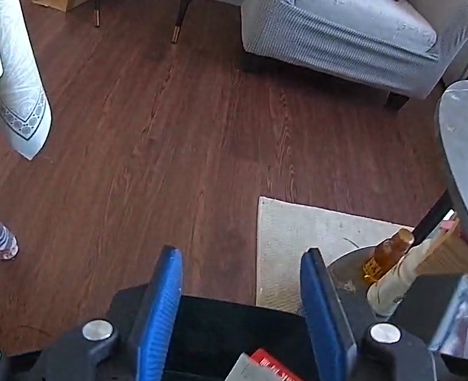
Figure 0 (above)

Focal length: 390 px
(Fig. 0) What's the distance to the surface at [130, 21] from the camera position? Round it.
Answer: 1.31 m
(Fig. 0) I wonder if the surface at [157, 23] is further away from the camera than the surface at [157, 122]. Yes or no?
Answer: Yes
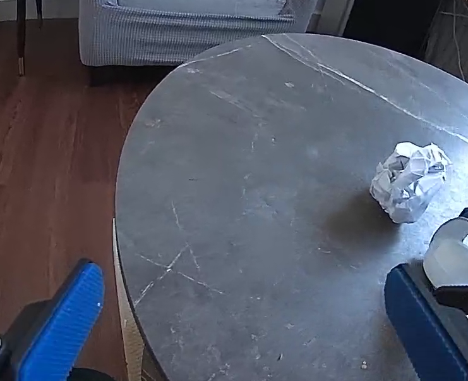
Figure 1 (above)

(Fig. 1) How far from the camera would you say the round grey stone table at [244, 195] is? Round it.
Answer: 0.22 m
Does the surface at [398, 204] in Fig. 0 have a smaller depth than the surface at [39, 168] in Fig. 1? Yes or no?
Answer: No
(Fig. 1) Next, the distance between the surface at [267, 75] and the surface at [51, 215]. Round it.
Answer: 0.66 m
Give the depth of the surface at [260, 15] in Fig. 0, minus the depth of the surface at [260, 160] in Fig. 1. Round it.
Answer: 0.80 m
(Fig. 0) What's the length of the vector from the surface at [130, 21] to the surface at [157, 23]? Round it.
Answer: 0.10 m
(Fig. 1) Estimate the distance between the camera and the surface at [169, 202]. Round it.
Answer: 0.21 m
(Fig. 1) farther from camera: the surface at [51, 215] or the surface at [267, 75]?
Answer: The surface at [51, 215]
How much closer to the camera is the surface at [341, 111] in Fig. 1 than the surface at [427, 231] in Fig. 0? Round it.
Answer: 0.29 m
